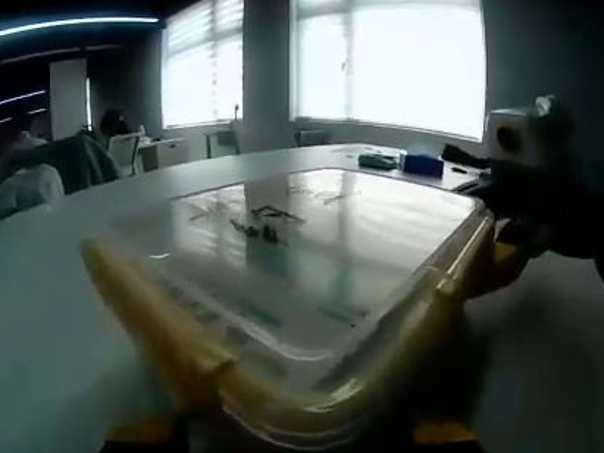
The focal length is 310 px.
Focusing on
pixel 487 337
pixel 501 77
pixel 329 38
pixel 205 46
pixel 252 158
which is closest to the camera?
pixel 487 337

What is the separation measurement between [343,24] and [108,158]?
2285 millimetres

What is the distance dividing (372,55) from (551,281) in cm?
252.2

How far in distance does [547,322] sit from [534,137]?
16.4 cm

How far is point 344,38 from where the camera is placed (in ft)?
7.777

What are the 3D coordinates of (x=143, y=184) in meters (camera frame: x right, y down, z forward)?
(-0.410, -0.121, 0.731)

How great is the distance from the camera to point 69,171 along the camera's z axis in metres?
0.922

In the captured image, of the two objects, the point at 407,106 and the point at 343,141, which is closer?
the point at 407,106

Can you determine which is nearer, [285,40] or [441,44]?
[441,44]

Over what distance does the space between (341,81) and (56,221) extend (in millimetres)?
2533

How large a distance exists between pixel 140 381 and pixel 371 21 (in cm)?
283.3

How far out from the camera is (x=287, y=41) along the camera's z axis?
264.3 cm

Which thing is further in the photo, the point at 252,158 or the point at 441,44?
the point at 441,44

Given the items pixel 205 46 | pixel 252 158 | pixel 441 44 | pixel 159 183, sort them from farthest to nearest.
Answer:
pixel 205 46, pixel 441 44, pixel 252 158, pixel 159 183

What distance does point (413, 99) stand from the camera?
2.189 meters

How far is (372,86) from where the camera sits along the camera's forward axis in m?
2.361

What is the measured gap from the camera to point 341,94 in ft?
8.390

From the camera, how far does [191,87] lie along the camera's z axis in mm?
3647

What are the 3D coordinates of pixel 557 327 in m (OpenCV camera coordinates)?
(0.233, 0.079, 0.198)

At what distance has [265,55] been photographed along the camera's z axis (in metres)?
2.825

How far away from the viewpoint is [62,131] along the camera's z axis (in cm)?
414.6

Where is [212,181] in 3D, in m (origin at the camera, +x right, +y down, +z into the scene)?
(-0.211, -0.110, 0.712)

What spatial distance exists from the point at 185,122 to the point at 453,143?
10.904 ft
